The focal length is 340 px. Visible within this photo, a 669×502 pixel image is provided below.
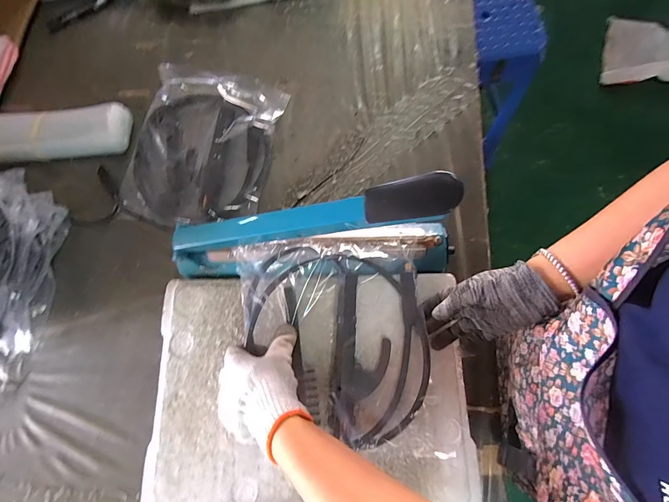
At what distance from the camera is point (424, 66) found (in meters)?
0.644

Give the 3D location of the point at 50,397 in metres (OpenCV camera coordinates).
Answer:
(-0.416, 0.214, 0.502)

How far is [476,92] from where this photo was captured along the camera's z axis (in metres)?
0.627

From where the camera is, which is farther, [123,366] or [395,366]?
[123,366]

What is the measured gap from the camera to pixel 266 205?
57.4 cm

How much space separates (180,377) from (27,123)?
52.8 cm

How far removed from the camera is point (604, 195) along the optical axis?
1331 millimetres

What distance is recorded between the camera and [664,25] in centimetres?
151.8

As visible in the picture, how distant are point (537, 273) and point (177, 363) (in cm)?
44.8

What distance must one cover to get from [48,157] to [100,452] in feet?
1.588

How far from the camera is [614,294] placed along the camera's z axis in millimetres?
245

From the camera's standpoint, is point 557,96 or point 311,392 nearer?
point 311,392

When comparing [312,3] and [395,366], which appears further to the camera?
[312,3]

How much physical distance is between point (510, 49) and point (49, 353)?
47.09 inches

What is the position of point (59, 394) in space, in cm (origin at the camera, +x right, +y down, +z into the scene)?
(-40.3, 21.1, 50.3)

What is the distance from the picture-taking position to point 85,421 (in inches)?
19.50

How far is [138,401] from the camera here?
0.501 m

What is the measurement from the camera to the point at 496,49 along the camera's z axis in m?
0.918

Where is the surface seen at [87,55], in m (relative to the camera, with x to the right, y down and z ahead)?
(-0.501, -0.396, 0.693)

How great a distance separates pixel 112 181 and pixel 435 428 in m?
0.635

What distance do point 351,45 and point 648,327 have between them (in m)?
0.659

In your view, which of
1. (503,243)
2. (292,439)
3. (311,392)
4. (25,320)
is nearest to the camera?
(292,439)

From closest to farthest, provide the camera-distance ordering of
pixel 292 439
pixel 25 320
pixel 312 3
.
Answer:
pixel 292 439 → pixel 25 320 → pixel 312 3
